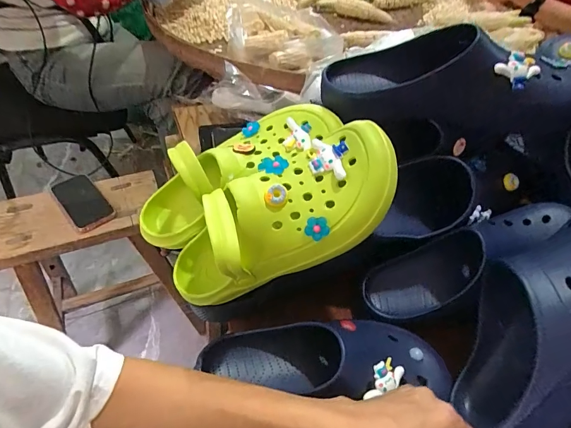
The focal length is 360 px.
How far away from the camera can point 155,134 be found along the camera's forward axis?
5.949 ft

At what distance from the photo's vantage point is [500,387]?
0.379 metres

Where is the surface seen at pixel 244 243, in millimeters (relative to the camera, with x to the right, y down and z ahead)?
(-42, 31, 363)

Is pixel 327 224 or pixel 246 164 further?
pixel 246 164

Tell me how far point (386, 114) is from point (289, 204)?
0.664 feet

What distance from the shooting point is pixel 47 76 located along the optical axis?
1048 mm

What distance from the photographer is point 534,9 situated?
1040mm

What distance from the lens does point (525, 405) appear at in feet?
1.023

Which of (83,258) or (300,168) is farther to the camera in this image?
(83,258)

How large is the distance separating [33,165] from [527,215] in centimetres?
194.7

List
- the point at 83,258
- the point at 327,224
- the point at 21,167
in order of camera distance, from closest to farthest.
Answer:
1. the point at 327,224
2. the point at 83,258
3. the point at 21,167

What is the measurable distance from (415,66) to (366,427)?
408 millimetres

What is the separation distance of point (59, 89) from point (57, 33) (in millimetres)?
172

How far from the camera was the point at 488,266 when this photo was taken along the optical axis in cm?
39.8

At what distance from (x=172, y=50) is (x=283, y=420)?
0.777m

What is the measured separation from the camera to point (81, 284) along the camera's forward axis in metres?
1.254

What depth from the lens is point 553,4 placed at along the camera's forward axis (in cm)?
101.3

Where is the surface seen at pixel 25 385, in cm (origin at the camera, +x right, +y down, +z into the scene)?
(-17.9, 11.8, 24.6)

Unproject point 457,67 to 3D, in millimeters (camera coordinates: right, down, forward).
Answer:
(193, -164, 400)

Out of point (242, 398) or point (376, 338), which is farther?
point (376, 338)

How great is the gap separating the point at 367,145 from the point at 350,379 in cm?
22.9

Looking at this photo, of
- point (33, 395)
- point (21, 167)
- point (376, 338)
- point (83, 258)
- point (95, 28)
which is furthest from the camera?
point (21, 167)

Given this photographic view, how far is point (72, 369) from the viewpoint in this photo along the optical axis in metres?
0.274
